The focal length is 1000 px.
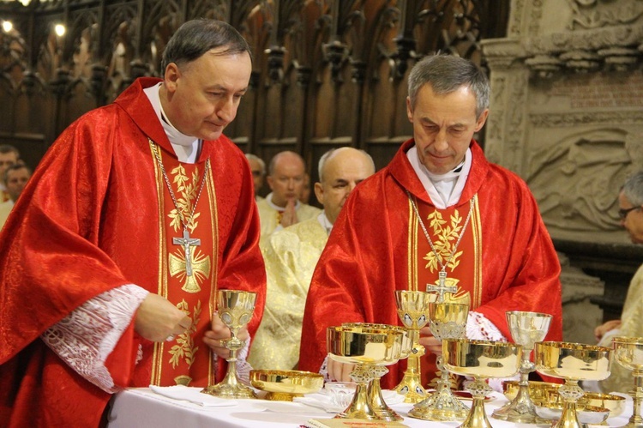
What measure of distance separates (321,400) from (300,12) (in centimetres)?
814

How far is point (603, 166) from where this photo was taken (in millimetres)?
7848

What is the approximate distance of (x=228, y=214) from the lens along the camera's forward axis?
3.64m

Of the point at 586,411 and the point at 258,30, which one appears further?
the point at 258,30

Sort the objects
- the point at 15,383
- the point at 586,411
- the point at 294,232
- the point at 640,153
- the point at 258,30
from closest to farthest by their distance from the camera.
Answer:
the point at 586,411 < the point at 15,383 < the point at 294,232 < the point at 640,153 < the point at 258,30

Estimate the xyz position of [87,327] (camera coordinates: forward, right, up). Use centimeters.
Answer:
(302, -71, -34)

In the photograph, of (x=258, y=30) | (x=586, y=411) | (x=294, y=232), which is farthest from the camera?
(x=258, y=30)

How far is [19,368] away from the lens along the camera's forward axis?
10.6 feet

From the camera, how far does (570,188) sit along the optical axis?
26.4 feet

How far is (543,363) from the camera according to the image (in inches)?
99.0

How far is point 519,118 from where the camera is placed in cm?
830

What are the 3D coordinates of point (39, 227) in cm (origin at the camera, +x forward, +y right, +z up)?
(311, -88, -4)

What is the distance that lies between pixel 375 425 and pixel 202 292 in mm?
1120

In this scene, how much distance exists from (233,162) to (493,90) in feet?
16.6

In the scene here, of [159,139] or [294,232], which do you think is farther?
[294,232]

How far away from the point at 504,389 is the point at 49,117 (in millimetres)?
12025

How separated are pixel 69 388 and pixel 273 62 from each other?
794 centimetres

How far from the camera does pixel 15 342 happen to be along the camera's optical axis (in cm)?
306

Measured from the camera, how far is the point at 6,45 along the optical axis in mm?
14562

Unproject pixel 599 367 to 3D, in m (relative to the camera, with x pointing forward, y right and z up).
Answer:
(2.49, 0.69, -0.38)

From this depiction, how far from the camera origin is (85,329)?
303 cm

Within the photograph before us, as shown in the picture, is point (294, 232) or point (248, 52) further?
point (294, 232)

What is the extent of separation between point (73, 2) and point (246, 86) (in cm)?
1107
